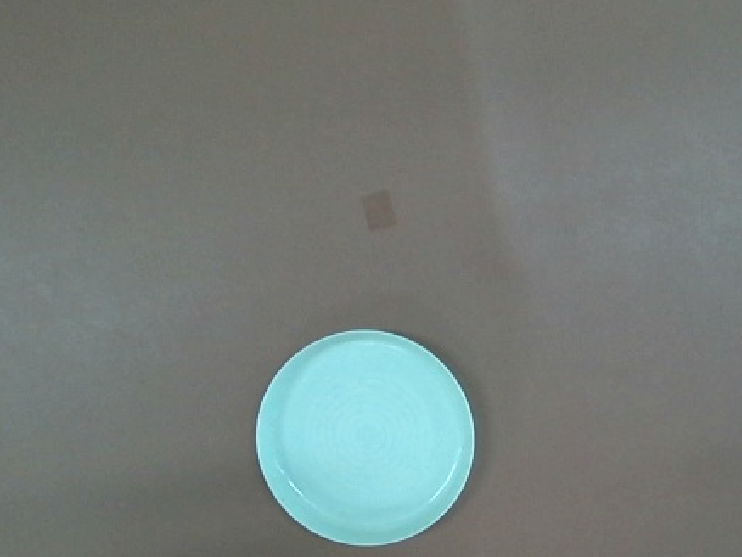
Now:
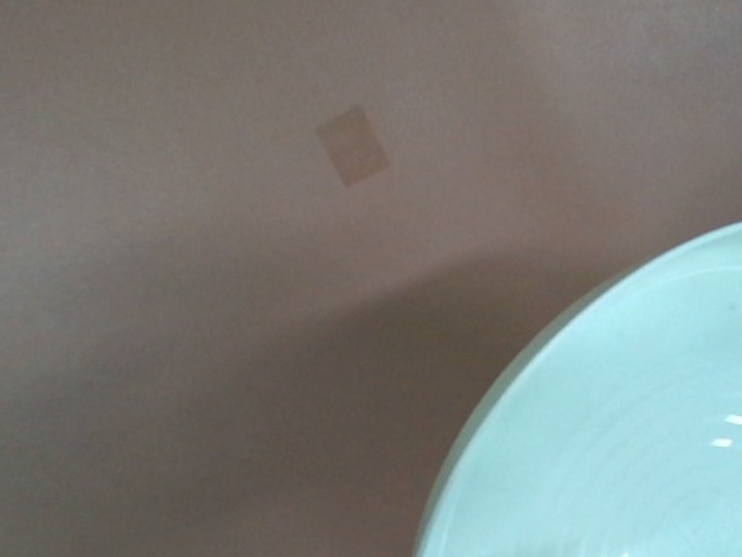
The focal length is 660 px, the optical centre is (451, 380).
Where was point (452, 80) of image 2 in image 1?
[439, 188]
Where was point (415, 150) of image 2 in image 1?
[411, 219]
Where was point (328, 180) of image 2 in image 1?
[361, 225]
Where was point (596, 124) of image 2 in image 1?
[514, 226]
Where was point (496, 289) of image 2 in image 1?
[442, 306]
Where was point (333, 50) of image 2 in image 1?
[380, 161]
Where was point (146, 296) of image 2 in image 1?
[245, 265]
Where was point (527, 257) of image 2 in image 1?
[463, 291]
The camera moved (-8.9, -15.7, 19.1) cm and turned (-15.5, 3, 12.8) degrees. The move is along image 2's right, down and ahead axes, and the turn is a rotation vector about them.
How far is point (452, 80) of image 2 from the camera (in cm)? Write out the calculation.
Match in image 1: (439, 188)
Lens distortion: small
Without the rotation = (439, 188) rotated by (15.5, -3, -12.8) degrees = (331, -15)
Parallax in x = 331 − 452 = -121 px
Pixels from centre = 331 − 451 = -120 px
Depth = (focal length × move right − pixels from centre × move ahead) / parallax = (660 × (-8.9) − (-120) × 19.1) / (-121) = (-5874 − (-2292)) / (-121) = -3582 / (-121) = 29.6 cm
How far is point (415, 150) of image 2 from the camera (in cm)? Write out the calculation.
Match in image 1: (411, 219)
Lens distortion: small
Without the rotation = (411, 219) rotated by (15.5, -3, -12.8) degrees = (310, 30)
Parallax in y = 30 − 150 = -120 px
Pixels from centre = 30 − 380 = -350 px
Depth = (focal length × move down − pixels from centre × move ahead) / parallax = (660 × (-15.7) − (-350) × 19.1) / (-120) = (-10362 − (-6685)) / (-120) = -3677 / (-120) = 30.6 cm
